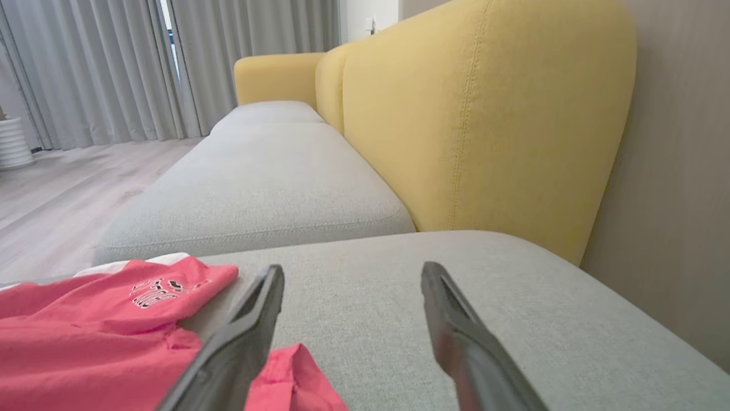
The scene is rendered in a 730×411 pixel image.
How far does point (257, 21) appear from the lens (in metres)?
3.176

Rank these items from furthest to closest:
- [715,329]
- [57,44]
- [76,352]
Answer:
1. [57,44]
2. [715,329]
3. [76,352]

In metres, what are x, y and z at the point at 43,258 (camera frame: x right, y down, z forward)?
(-1.175, 0.188, 1.145)

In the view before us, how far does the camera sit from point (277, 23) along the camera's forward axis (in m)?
3.212

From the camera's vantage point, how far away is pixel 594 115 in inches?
21.17

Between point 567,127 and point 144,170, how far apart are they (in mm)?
2452

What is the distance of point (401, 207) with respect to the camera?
0.647 metres

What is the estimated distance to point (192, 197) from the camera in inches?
24.19

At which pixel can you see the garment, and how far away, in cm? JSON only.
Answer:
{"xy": [43, 358], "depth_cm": 18.3}

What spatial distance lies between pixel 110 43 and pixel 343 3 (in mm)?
2040

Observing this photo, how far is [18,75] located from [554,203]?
4.183 metres

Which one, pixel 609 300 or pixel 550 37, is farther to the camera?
pixel 550 37

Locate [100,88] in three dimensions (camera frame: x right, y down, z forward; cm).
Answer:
(-237.2, -105.7, 302.3)

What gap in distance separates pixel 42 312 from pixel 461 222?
1.757ft

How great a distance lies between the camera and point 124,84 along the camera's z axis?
3084mm

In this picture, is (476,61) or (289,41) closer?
(476,61)

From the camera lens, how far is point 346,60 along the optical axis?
1.442 metres

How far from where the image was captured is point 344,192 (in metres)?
0.650
